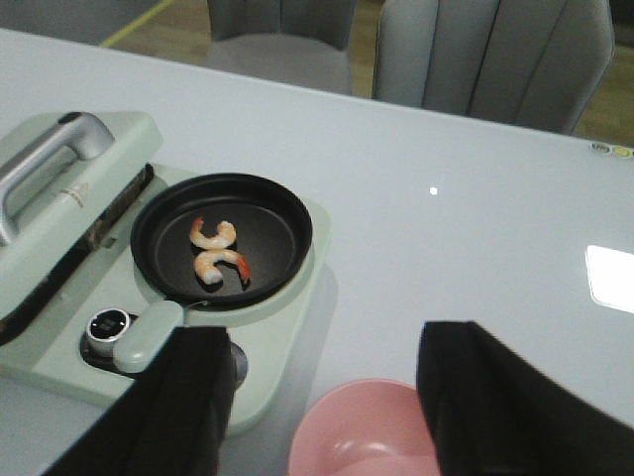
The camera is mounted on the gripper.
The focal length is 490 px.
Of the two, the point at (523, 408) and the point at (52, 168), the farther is the point at (52, 168).
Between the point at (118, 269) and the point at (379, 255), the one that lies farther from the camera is the point at (379, 255).
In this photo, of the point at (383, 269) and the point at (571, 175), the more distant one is the point at (571, 175).
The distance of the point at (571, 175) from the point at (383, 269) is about 13.0 inches.
